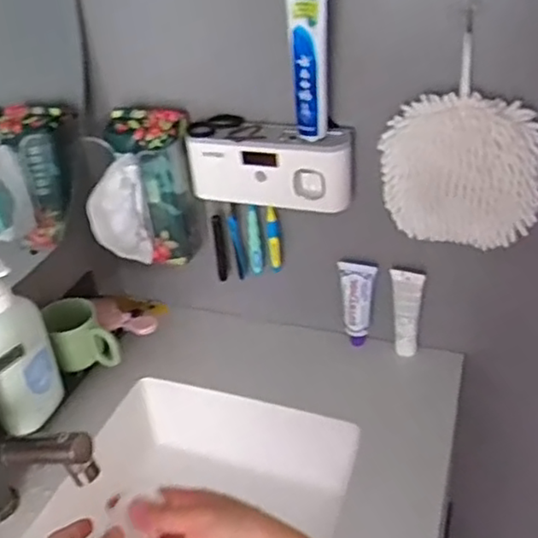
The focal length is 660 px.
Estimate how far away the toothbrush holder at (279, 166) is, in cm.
87.4
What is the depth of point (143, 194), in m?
0.851
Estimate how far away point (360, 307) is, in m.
0.927
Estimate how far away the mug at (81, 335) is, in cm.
87.4
